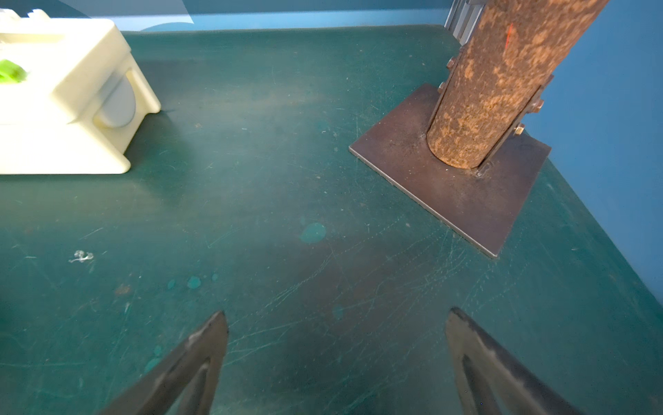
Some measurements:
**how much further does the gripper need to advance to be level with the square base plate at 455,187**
I'd say 13.3 centimeters.

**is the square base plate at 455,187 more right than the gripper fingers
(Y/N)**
Y

